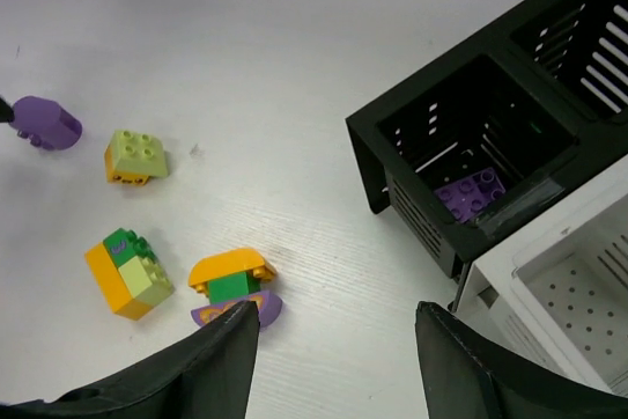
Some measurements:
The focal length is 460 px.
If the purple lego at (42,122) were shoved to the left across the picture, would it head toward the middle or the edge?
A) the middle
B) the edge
B)
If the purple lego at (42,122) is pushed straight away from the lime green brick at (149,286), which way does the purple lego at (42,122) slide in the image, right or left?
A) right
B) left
B)
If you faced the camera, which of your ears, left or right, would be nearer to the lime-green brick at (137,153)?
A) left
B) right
B)
